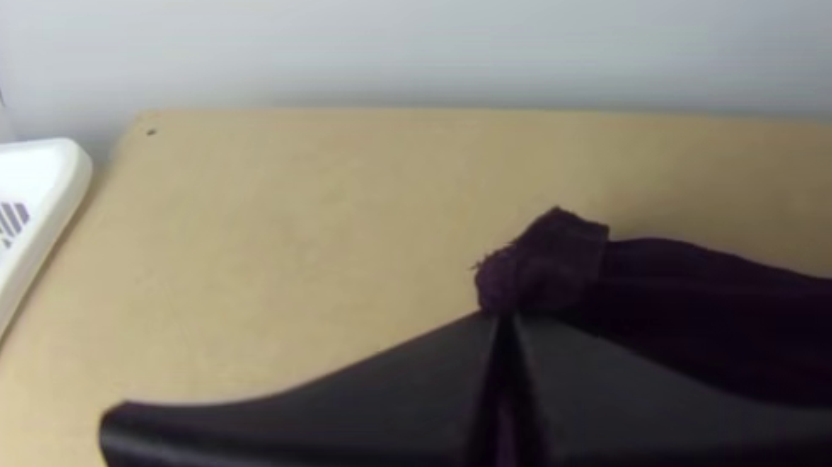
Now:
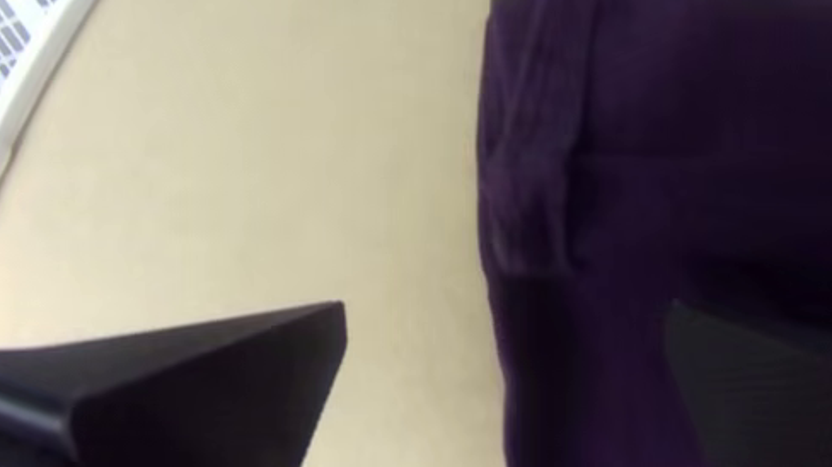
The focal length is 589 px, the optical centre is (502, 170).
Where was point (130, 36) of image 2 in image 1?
[53, 373]
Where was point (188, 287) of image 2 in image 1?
out of view
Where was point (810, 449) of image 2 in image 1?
on the gripper
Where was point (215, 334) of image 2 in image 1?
on the gripper
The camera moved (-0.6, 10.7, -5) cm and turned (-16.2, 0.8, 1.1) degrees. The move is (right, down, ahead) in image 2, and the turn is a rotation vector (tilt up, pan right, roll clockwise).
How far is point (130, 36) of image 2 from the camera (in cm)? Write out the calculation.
In image 1: (53, 373)
Lens distortion: too large to triangulate
Estimated depth ≈ 25.9 cm
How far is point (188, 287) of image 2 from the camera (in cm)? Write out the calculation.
In image 1: out of view, so can't triangulate
Estimated depth ≈ 18.3 cm
